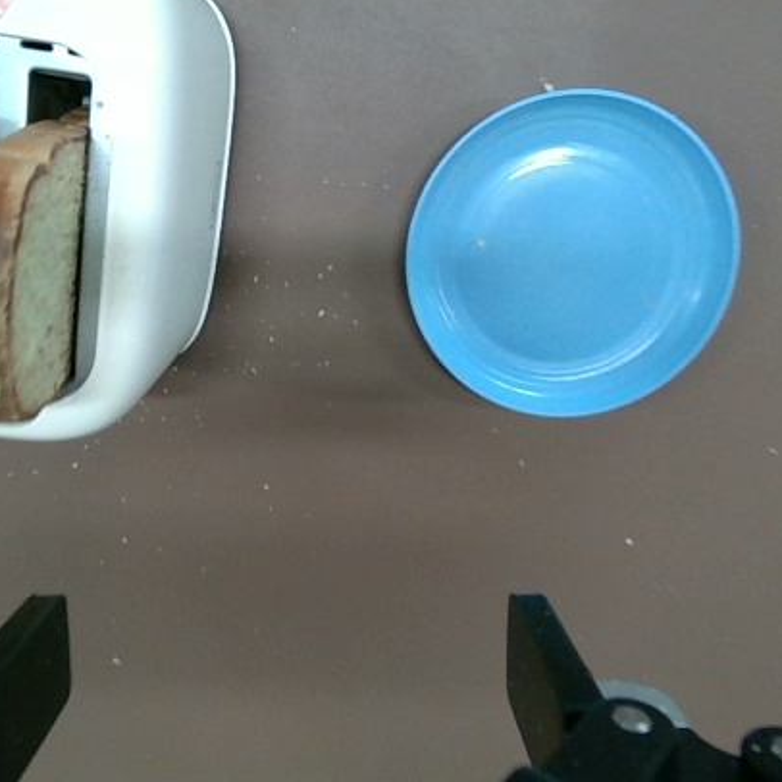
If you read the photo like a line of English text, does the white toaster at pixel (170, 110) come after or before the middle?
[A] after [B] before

B

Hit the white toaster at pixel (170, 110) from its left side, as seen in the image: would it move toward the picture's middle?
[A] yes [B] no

A

